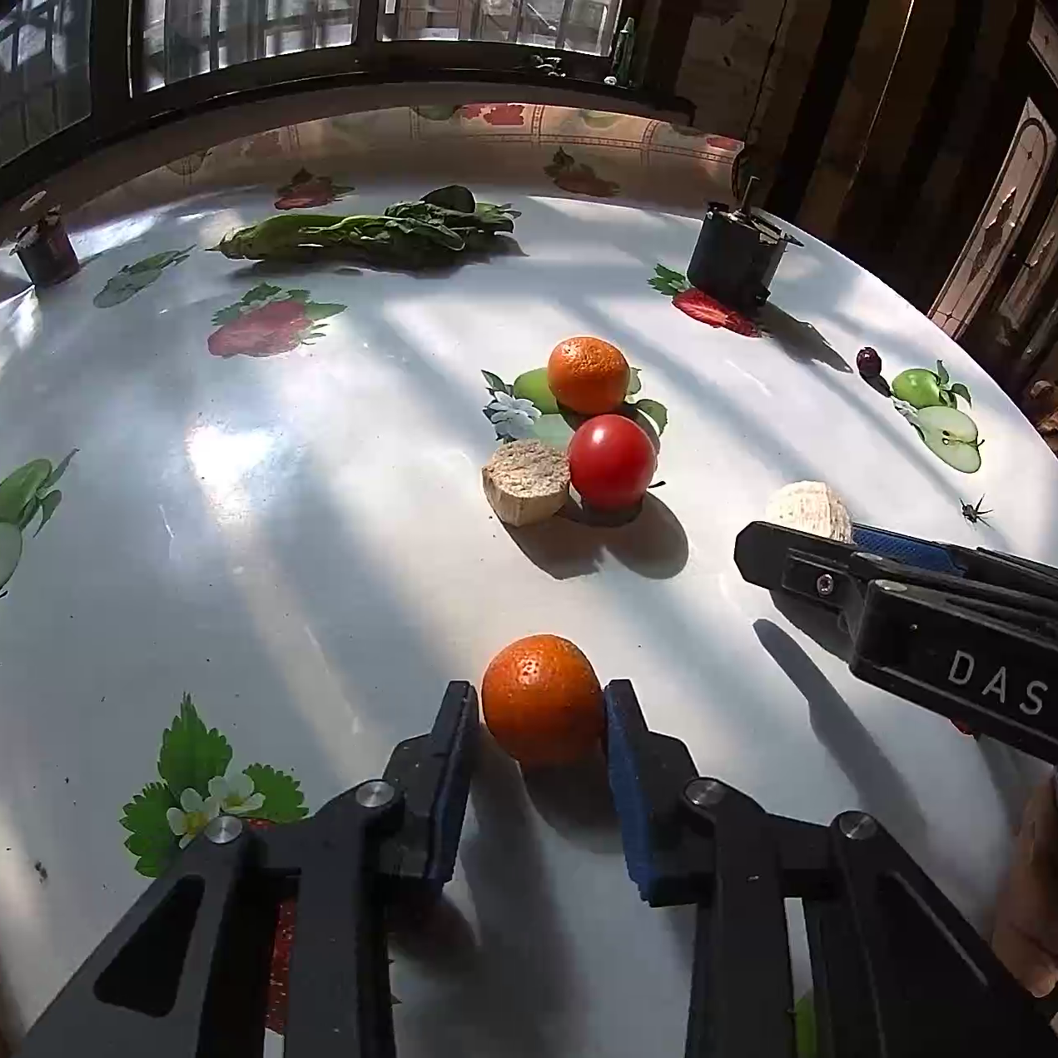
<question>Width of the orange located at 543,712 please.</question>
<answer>2.7 centimetres.</answer>
